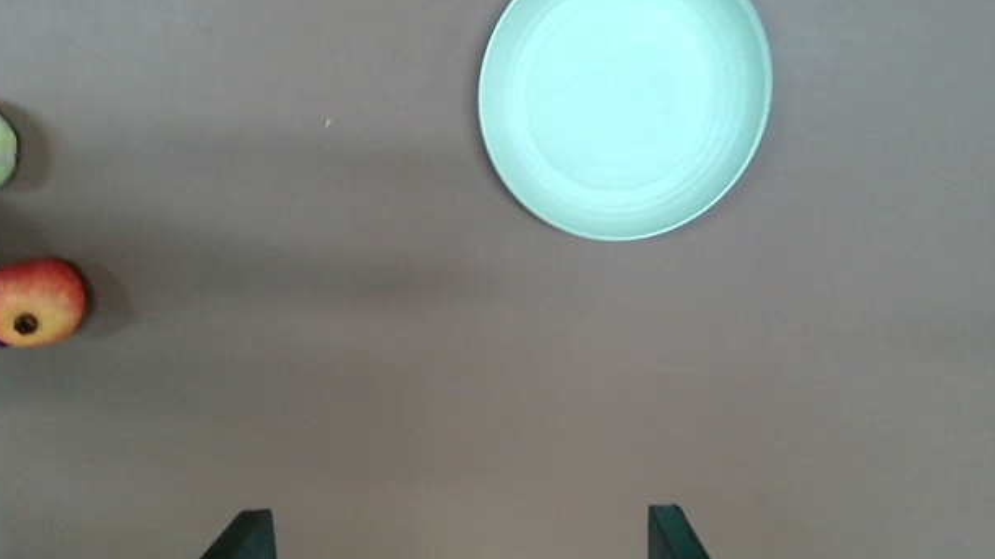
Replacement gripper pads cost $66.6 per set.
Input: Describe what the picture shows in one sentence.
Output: A pale mint-green plate sits on a plain grey-brown surface, with a red and yellow fruit and part of a pale green object at the left edge and two dark gripper tips at the bottom.
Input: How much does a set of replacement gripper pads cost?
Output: A set of replacement gripper pads costs $66.6.
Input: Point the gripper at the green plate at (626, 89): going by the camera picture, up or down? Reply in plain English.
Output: Looks like up.
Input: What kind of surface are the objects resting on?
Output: A plain grey-brown surface
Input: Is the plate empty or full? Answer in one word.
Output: Empty
